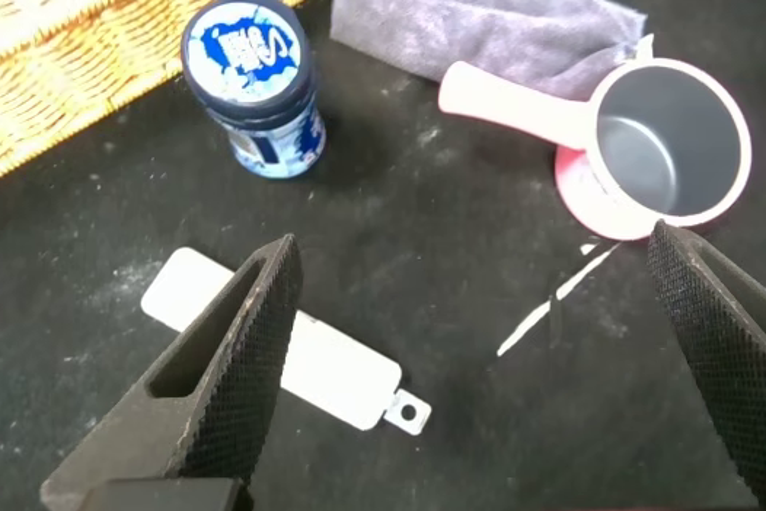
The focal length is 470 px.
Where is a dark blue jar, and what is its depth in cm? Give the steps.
Pixel: (249, 74)
Edge pixels: (198, 98), (315, 79)
Size in pixels = √((315 - 198)² + (98 - 79)²) = 119 px
Physical size ≈ 4.4 cm
Depth = focal length × physical size / size in pixels = 470 × 4.4 / 119 = 17.4 cm
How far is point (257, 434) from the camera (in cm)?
9.2
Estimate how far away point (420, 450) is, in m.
0.239
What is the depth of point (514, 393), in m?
0.252
